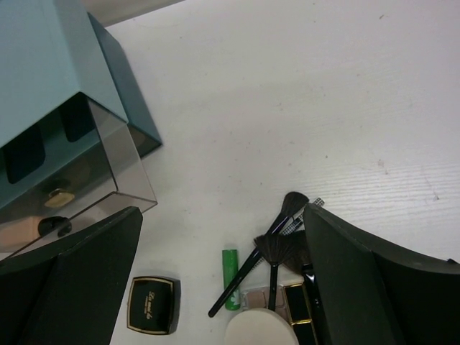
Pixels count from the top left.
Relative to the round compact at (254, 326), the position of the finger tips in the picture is higher.
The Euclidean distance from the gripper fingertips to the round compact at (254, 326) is 21.4 cm.
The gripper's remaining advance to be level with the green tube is 6.3 cm.
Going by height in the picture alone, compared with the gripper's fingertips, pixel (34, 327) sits lower.
